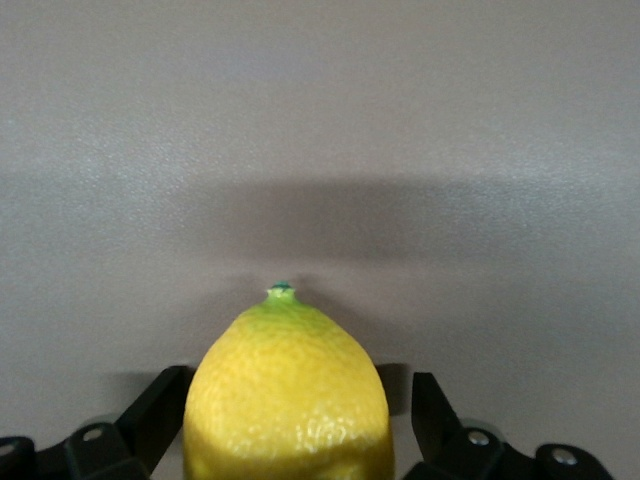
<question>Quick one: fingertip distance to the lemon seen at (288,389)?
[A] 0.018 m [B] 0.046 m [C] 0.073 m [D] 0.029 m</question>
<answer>[C]</answer>
